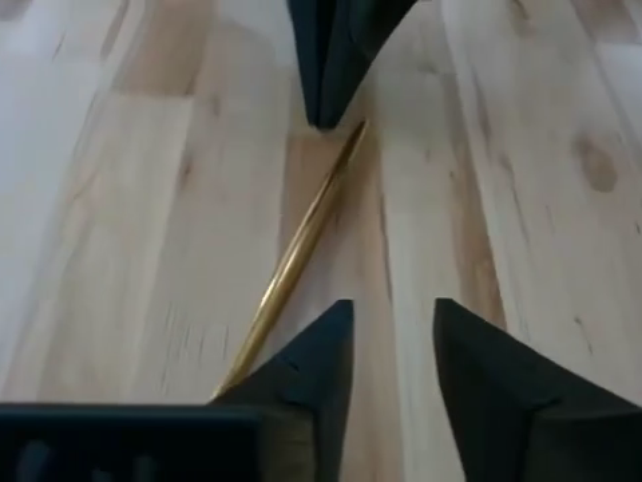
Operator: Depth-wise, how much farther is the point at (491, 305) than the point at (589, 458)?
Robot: The point at (491, 305) is farther by 11.9 cm.
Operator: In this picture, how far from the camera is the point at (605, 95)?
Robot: Estimated at 22.9 cm.
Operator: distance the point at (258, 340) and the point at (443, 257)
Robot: I'd say 7.9 cm.
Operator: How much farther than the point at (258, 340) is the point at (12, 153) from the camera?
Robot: Roughly 3.6 cm.
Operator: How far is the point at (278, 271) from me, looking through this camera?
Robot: Somewhere near 16.8 cm.
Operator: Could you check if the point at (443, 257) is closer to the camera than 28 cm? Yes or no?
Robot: yes
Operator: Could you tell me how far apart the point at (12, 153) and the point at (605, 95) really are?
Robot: They're about 29.3 cm apart.
